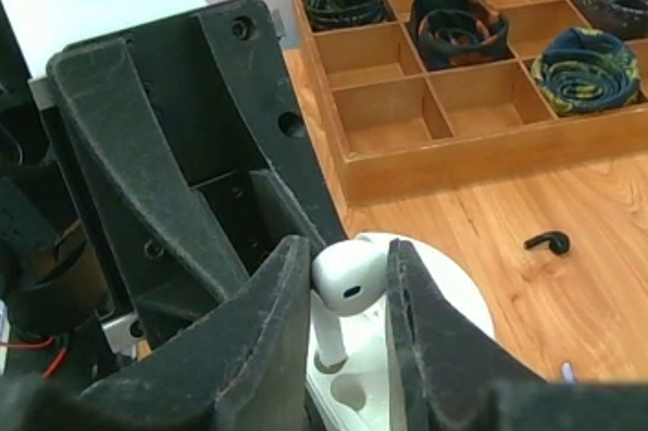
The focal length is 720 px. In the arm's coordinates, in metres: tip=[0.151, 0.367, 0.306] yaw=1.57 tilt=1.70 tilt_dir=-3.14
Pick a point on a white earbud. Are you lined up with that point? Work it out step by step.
White earbud: pixel (353, 276)
Going straight down, the gripper lands at: (350, 307)
Error right in the picture ~ 0.002 m
Error up in the picture ~ -0.008 m, ignoring height (the point only appears above the landing spot because of the viewpoint)
Picture right, in the arm's axes = (cos(yaw), sin(yaw)) = (cos(1.57), sin(1.57)) = (0.001, 1.000)
Picture up, in the arm's axes = (-sin(yaw), cos(yaw)) = (-1.000, 0.001)
Move = error right * picture right + error up * picture up = 0.002 * (0.001, 1.000) + (-0.008) * (-1.000, 0.001) = (0.008, 0.002) m
Target = tip + move = (0.151, 0.367) + (0.008, 0.002) = (0.159, 0.369) m
Distance to move = sqrt(0.008**2 + 0.002**2) = 0.008 m
Lined up (within 0.02 m)? 0.008 < 0.02, so yes
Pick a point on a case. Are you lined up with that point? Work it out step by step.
Case: pixel (366, 419)
Going straight down, the gripper lands at: (350, 307)
Error right in the picture ~ 0.004 m
Error up in the picture ~ -0.023 m
Picture right, in the arm's axes = (cos(yaw), sin(yaw)) = (cos(1.57), sin(1.57)) = (0.001, 1.000)
Picture up, in the arm's axes = (-sin(yaw), cos(yaw)) = (-1.000, 0.001)
Move = error right * picture right + error up * picture up = 0.004 * (0.001, 1.000) + (-0.023) * (-1.000, 0.001) = (0.023, 0.004) m
Target = tip + move = (0.151, 0.367) + (0.023, 0.004) = (0.174, 0.371) m
Distance to move = sqrt(0.023**2 + 0.004**2) = 0.023 m
Lined up (within 0.02 m)? 0.023 >= 0.02, so no
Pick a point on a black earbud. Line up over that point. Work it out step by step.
Black earbud: pixel (553, 243)
Going straight down, the gripper lands at: (350, 307)
Error right in the picture ~ 0.138 m
Error up in the picture ~ 0.255 m
Picture right, in the arm's axes = (cos(yaw), sin(yaw)) = (cos(1.57), sin(1.57)) = (0.001, 1.000)
Picture up, in the arm's axes = (-sin(yaw), cos(yaw)) = (-1.000, 0.001)
Move = error right * picture right + error up * picture up = 0.138 * (0.001, 1.000) + 0.255 * (-1.000, 0.001) = (-0.255, 0.138) m
Target = tip + move = (0.151, 0.367) + (-0.255, 0.138) = (-0.104, 0.505) m
Distance to move = sqrt((-0.255)**2 + 0.138**2) = 0.290 m
Lined up before the move (within 0.02 m)? 0.290 >= 0.02, so no
